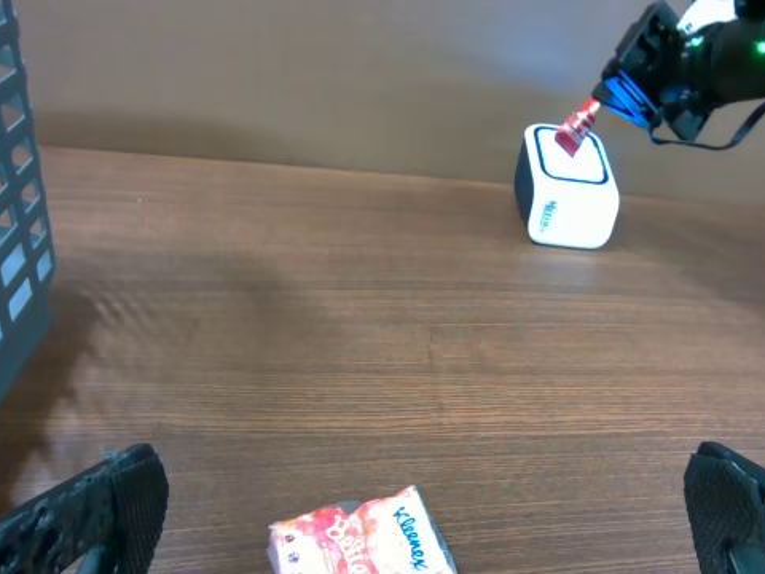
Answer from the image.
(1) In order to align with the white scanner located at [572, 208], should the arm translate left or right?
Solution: Right
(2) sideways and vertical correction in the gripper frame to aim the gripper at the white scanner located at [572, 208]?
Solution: Right by 5.4 inches, down by 3.1 inches
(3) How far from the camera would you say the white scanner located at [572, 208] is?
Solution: Approx. 19.9 inches
